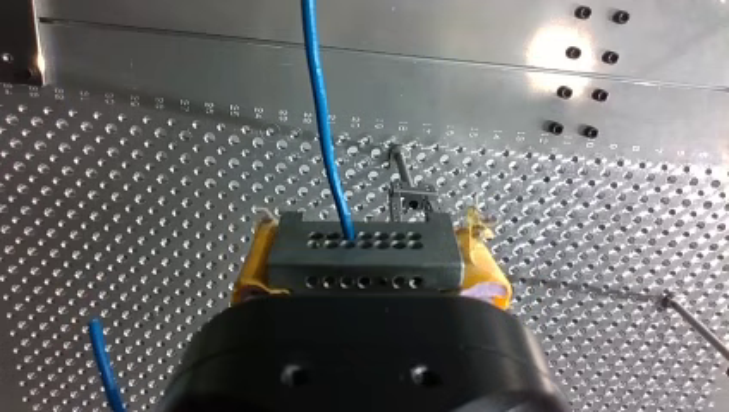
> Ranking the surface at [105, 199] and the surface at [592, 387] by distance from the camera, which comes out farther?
surface at [592, 387]
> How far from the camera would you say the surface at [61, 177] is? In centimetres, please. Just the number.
44.3
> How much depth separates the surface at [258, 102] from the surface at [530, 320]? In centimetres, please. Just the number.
8.2
